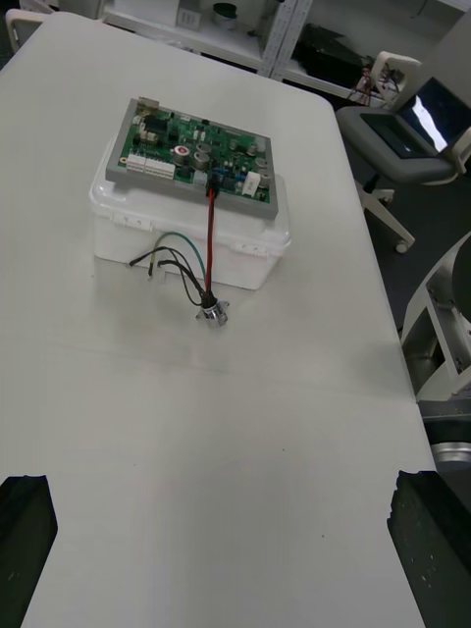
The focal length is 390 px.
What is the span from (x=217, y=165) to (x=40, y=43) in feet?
2.15

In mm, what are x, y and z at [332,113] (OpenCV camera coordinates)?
(273, -546, 1045)

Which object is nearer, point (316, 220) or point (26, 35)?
point (316, 220)

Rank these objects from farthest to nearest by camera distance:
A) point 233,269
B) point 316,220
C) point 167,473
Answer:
point 316,220 > point 233,269 > point 167,473

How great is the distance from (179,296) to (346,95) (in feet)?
9.75

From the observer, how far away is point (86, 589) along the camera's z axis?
31.4cm

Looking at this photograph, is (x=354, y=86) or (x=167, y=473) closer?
(x=167, y=473)

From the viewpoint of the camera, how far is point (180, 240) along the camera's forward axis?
1.534ft

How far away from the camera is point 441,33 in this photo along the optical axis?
8.392ft

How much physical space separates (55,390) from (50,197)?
0.30 m

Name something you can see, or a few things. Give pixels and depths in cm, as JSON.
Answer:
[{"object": "plug", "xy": [212, 184], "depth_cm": 42.2}, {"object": "board", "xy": [196, 152], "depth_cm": 43.5}, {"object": "socket", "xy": [212, 314], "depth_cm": 46.7}]

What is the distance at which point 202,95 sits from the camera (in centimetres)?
87.3

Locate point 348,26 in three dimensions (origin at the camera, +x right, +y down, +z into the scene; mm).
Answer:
(779, -1913, 2543)

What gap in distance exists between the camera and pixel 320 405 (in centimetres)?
48.5

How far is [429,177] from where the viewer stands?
63.11 inches

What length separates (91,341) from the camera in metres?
0.45

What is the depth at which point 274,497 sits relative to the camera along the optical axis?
0.40 metres

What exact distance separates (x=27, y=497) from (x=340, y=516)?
15.77 inches
